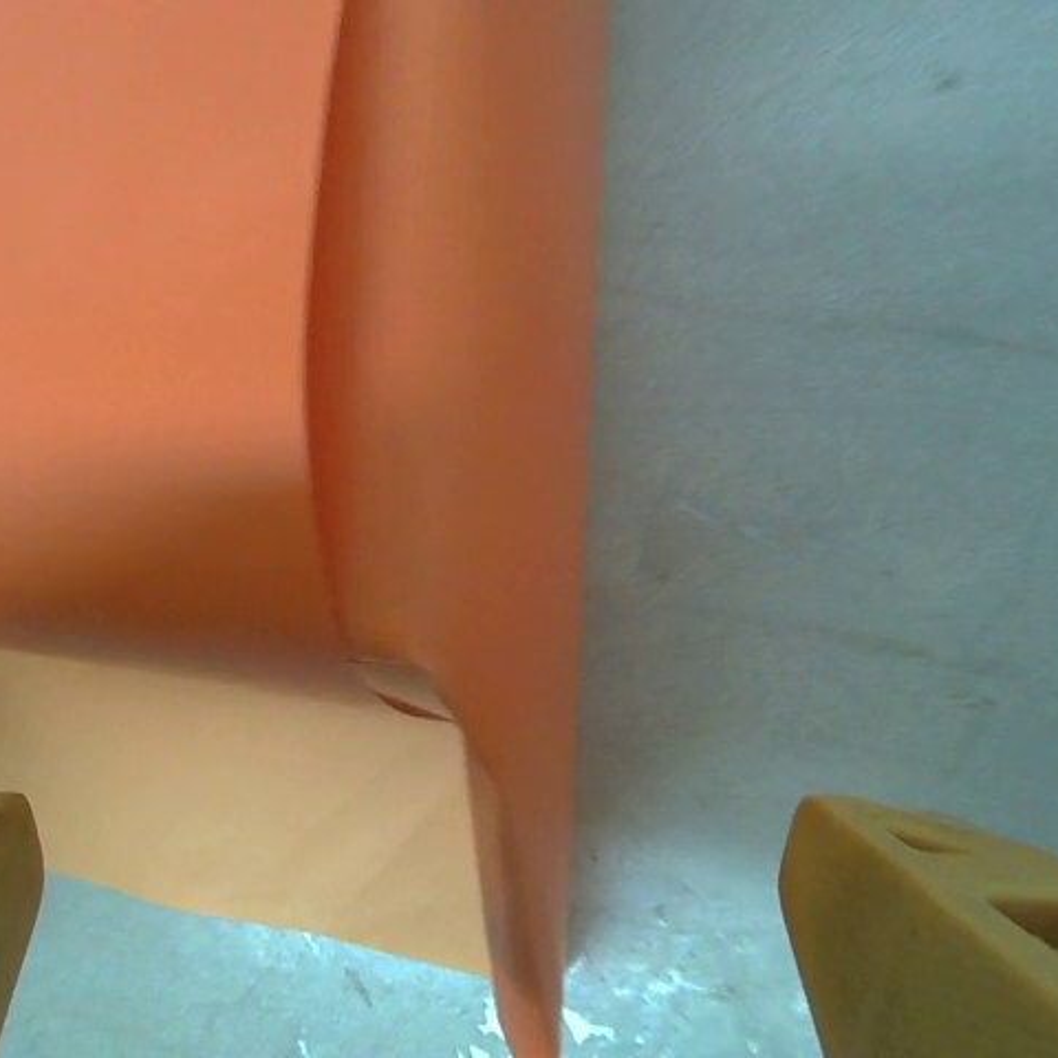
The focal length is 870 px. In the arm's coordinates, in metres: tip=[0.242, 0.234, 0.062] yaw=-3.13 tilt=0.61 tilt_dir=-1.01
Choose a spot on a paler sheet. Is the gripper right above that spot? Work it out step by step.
Paler sheet: at (190, 794)
Where the gripper would land: (517, 748)
Gap right in the image ≈ -0.061 m
Gap up in the image ≈ -0.013 m
Image right, in the arm's axes = (cos(yaw), sin(yaw)) = (cos(-3.13), sin(-3.13)) = (-1.000, -0.012)
Image up, in the arm's axes = (-sin(yaw), cos(yaw)) = (0.012, -1.000)
Move = gap right · image right + gap up · image up = -0.061 · (-1.000, -0.012) + (-0.013) · (0.012, -1.000) = (0.061, 0.014) m
New position = tip + move = (0.242, 0.234) + (0.061, 0.014) = (0.303, 0.248) m
Distance to move = √(0.061² + 0.014²) = 0.063 m
Lined up (within 0.02 m)? 0.063 ≥ 0.02, so no
